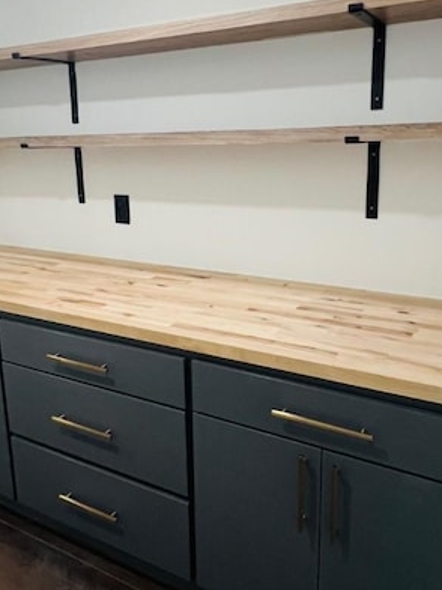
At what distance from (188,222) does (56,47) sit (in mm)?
791

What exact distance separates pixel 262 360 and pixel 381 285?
621 millimetres

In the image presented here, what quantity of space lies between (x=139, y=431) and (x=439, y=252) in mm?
1073

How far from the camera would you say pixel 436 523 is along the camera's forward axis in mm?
1263

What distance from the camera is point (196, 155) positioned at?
198 centimetres

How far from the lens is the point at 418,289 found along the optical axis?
173cm

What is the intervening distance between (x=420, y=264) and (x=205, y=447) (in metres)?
0.87

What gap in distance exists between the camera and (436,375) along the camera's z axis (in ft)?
4.00

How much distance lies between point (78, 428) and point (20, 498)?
19.8 inches

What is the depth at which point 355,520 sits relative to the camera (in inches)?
53.5

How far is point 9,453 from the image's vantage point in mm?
2010

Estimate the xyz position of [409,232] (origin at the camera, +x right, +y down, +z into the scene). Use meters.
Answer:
(0.60, -0.21, 1.69)

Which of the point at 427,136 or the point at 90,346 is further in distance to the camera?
the point at 90,346

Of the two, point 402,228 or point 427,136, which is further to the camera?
point 402,228

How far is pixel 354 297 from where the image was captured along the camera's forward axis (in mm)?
1766

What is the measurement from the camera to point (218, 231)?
2.02 m

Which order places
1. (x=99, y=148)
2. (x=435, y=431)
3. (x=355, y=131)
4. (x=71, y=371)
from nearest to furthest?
(x=435, y=431)
(x=355, y=131)
(x=71, y=371)
(x=99, y=148)

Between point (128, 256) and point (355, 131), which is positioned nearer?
point (355, 131)

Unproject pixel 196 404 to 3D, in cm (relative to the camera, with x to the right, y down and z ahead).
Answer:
(-7, 29, 151)

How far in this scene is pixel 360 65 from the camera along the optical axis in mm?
1641

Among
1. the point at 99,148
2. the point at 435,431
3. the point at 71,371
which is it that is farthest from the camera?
the point at 99,148

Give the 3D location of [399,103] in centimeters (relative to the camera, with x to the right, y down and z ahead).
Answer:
(55, -60, 162)

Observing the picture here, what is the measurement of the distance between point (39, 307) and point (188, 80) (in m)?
0.98
